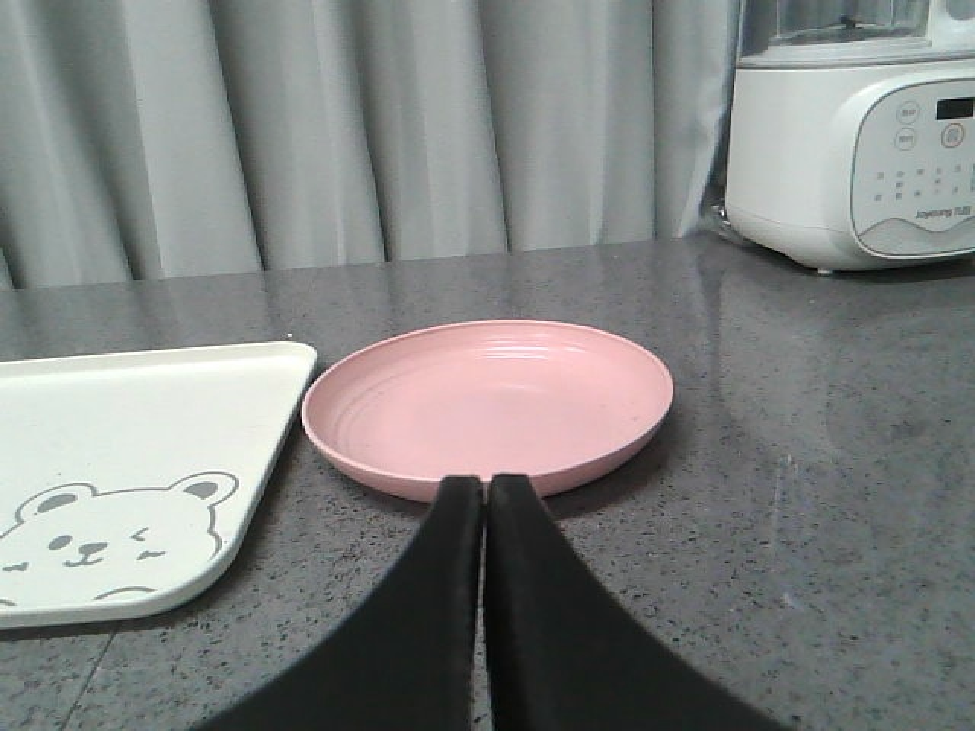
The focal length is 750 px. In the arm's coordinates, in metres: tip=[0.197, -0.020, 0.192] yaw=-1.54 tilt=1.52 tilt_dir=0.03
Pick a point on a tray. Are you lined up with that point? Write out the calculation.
Tray: at (140, 456)
Where the gripper would land if it went straight down: below the picture
Offset right in the picture: about -0.193 m
Offset up in the picture: about 0.254 m
Picture right, in the arm's axes = (cos(yaw), sin(yaw)) = (cos(-1.54), sin(-1.54)) = (0.031, -1.000)
Picture up, in the arm's axes = (-sin(yaw), cos(yaw)) = (1.000, 0.031)
Move = offset right * picture right + offset up * picture up = -0.193 * (0.031, -1.000) + 0.254 * (1.000, 0.031) = (0.248, 0.201) m
New position = tip + move = (0.197, -0.020) + (0.248, 0.201) = (0.445, 0.181) m
Distance to move = sqrt(0.248^2 + 0.201^2) = 0.319 m
Lined up (within 0.02 m)? 0.319 >= 0.02, so no
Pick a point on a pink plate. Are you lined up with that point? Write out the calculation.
Pink plate: at (553, 402)
Where the gripper would land if it went straight down: below the picture
Offset right in the picture: about 0.034 m
Offset up in the picture: about 0.283 m
Picture right, in the arm's axes = (cos(yaw), sin(yaw)) = (cos(-1.54), sin(-1.54)) = (0.031, -1.000)
Picture up, in the arm's axes = (-sin(yaw), cos(yaw)) = (1.000, 0.031)
Move = offset right * picture right + offset up * picture up = 0.034 * (0.031, -1.000) + 0.283 * (1.000, 0.031) = (0.284, -0.025) m
New position = tip + move = (0.197, -0.020) + (0.284, -0.025) = (0.481, -0.045) m
Distance to move = sqrt(0.284^2 + (-0.025)^2) = 0.285 m
Lined up (within 0.02 m)? 0.285 >= 0.02, so no
